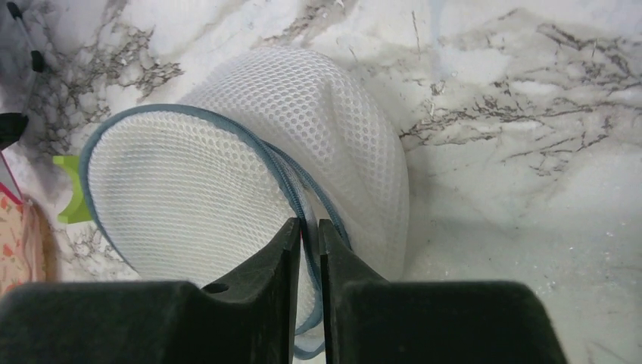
Question: Give an estimate of the distance between pixel 38,64 and pixel 437,246. I need it in inches.
Answer: 19.7

Question: Pixel 48,268 nearer to the lens than pixel 338,259?
Answer: No.

Question: Compute the depth of pixel 38,64 in camera coordinates. I need it in inches.
Answer: 15.7

Question: In this image, which is closer: pixel 437,246 or pixel 72,201?
Answer: pixel 437,246

Question: What's the length of the vector from pixel 48,268 to pixel 569,92 in inches?
Answer: 23.3

Question: Please compute the straight-line distance between pixel 338,259 and pixel 72,201. I need it in inches.
Answer: 16.0

Question: Guess how far pixel 569,92 is from the lens. I need it in inches.
Answer: 5.8

Question: What distance is pixel 57,222 from the camera at in inches?
Answer: 16.8

